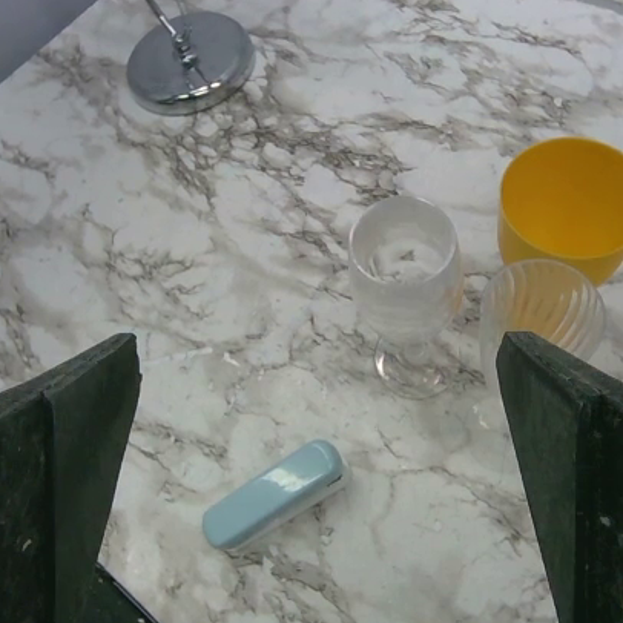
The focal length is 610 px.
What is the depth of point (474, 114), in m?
0.593
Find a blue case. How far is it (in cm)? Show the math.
Location: (310, 473)
Edge pixels: (208, 537), (340, 456)
Span in the image = sqrt((340 - 208)^2 + (537 - 456)^2) = 155 px
Physical span ≈ 10.4 cm
Distance = focal length * physical span / span in the image = 610 * 10.4 / 155 = 40.9 cm
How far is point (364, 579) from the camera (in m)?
0.408
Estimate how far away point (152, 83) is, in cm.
65.5
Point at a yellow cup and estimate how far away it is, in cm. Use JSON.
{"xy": [574, 192], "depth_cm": 37.2}
